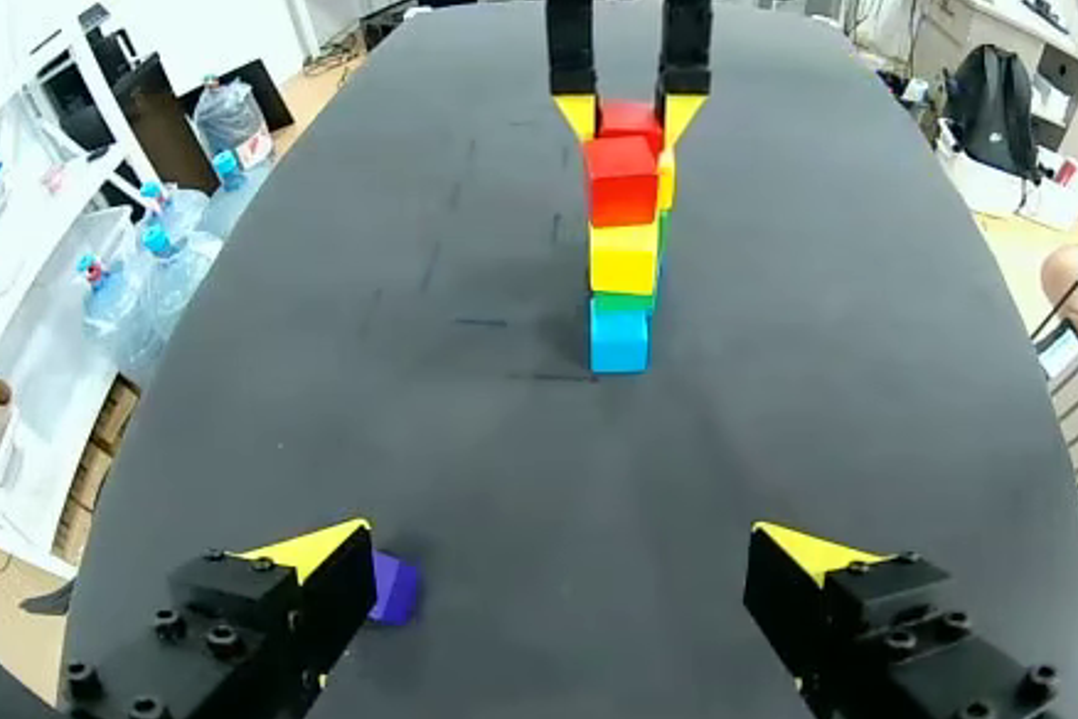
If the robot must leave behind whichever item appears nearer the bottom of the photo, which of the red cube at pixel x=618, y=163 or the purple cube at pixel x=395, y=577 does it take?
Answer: the red cube
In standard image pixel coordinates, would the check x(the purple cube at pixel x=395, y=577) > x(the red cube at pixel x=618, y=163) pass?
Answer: no
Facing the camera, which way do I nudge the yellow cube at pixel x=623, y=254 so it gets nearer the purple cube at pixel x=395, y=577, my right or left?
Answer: right
